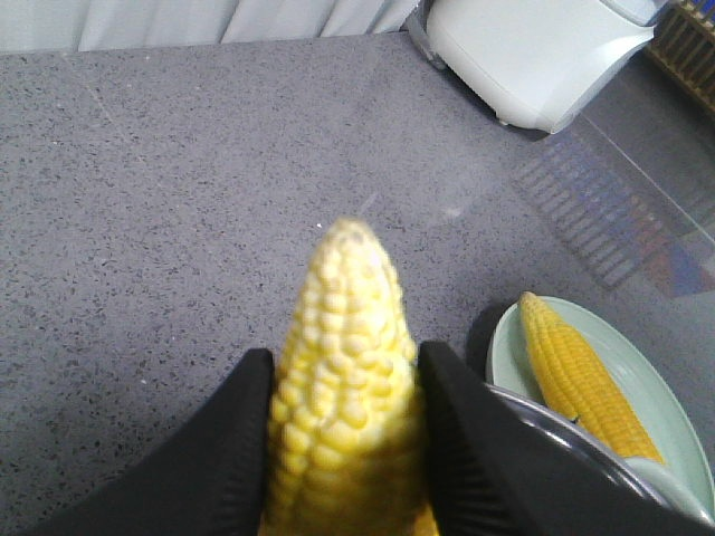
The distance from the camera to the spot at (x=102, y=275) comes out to 29 centimetres.
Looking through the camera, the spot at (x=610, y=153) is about 76 centimetres away.
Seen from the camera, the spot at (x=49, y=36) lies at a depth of 36 centimetres.
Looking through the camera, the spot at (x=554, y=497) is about 6 centimetres away.
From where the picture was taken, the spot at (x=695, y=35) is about 98 centimetres away.
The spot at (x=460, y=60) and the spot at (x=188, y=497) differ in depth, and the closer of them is the spot at (x=188, y=497).
